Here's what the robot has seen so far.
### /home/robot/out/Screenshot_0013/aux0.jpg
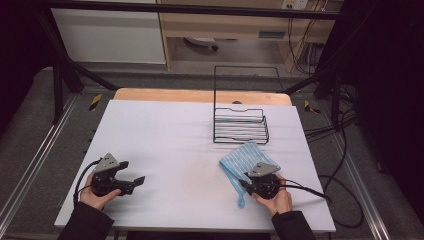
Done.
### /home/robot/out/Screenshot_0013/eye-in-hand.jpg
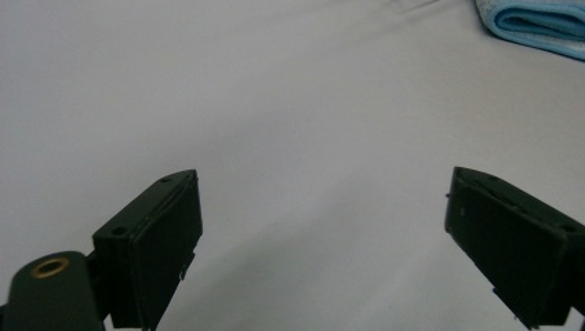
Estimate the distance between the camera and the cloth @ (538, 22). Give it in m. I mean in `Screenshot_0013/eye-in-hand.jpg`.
0.255m
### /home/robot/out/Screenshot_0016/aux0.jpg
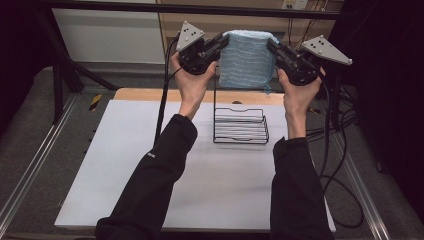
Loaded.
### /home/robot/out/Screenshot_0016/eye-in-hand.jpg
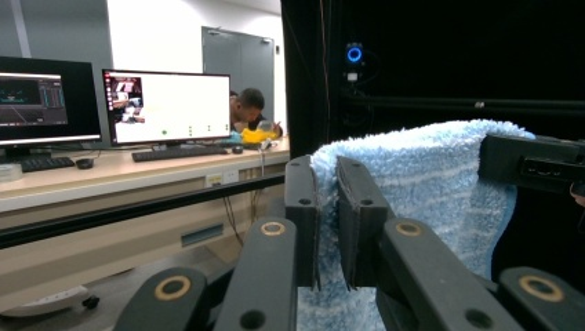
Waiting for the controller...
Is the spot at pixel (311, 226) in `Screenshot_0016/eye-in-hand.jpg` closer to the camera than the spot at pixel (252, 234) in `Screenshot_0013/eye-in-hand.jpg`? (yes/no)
Yes
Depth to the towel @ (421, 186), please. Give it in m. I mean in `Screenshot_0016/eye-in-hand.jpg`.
0.137m
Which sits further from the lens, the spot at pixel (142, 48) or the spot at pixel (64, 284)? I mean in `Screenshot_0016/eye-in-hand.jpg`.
The spot at pixel (142, 48)
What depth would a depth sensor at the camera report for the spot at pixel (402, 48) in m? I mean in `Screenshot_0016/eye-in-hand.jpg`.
1.175m
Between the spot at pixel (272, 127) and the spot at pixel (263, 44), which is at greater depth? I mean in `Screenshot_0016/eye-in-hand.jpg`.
The spot at pixel (263, 44)
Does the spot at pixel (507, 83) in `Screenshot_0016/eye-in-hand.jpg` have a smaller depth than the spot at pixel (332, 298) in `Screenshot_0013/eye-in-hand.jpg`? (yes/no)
No
